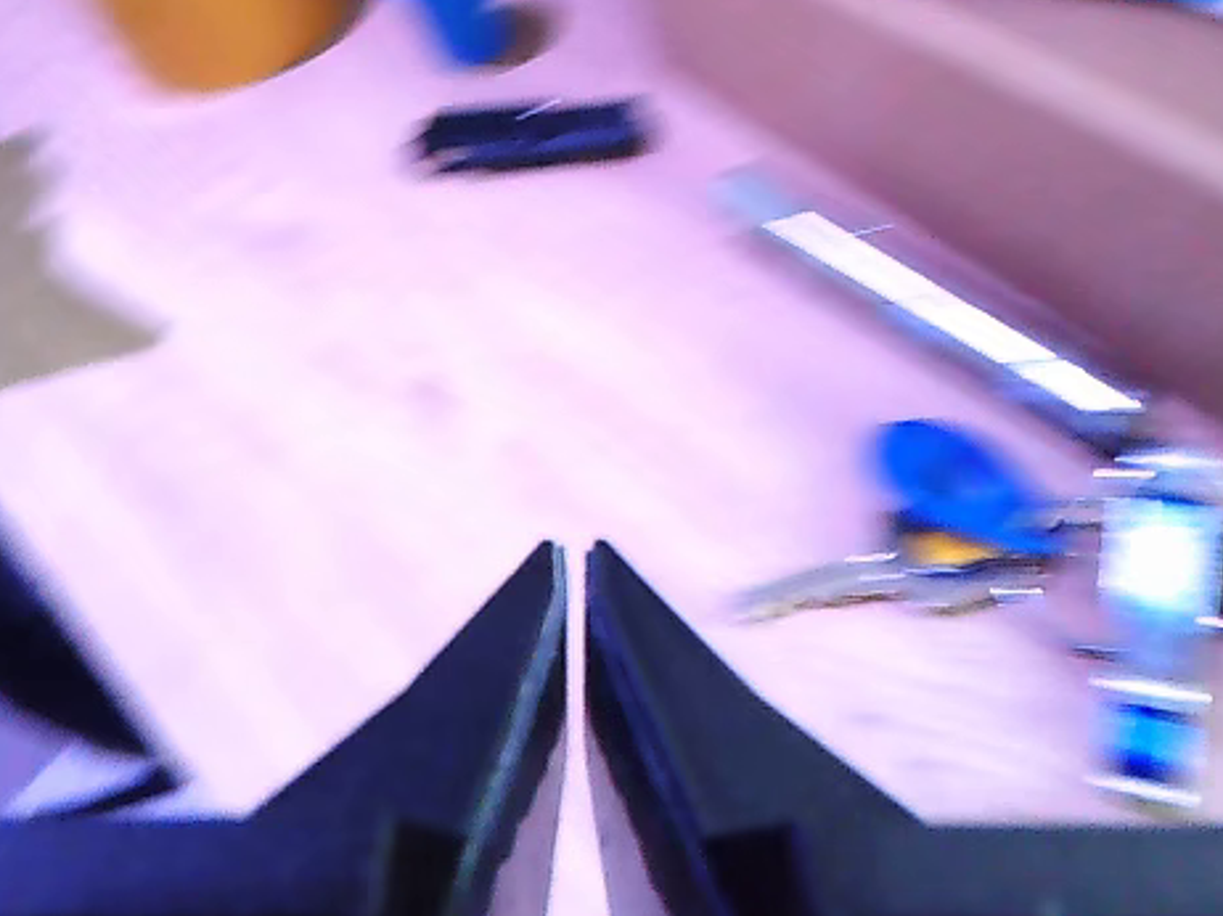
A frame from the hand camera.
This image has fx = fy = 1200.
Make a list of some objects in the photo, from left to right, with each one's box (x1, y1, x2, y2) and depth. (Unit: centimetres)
- black plastic part: [413, 101, 649, 172], 34.9 cm
- silver metal bar: [717, 169, 1149, 458], 24.1 cm
- dark blue object: [876, 421, 1051, 556], 24.5 cm

